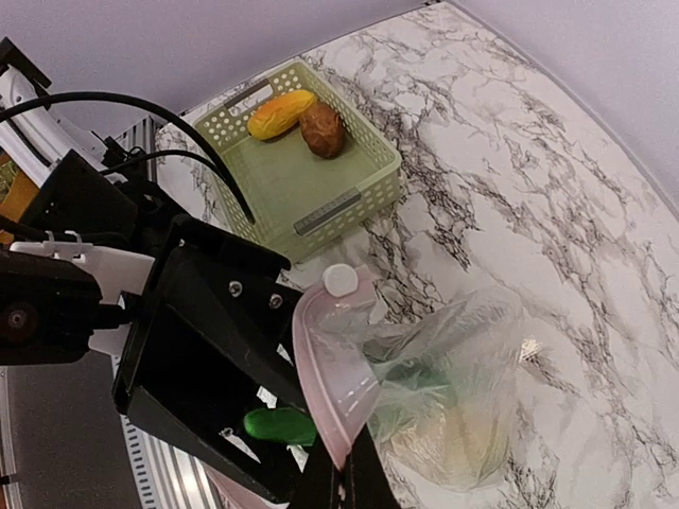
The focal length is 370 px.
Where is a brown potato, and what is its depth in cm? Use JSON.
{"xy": [320, 127], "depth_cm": 49.4}
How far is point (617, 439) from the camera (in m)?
0.277
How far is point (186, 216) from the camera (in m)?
0.146
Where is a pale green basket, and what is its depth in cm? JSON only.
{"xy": [360, 203], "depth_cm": 42.6}
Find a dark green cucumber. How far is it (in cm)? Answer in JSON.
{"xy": [278, 427], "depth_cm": 13.7}
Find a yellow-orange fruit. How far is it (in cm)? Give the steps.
Pixel: (281, 112)
Opposite edges: (250, 134), (313, 92)
Size in pixels = √((313 - 250)² + (134 - 92)²) = 76 px
Actual size ≈ 12.0 cm
Distance = focal length × actual size / size in pixels = 370 × 12.0 / 76 = 58.4 cm
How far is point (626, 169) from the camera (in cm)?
39.7
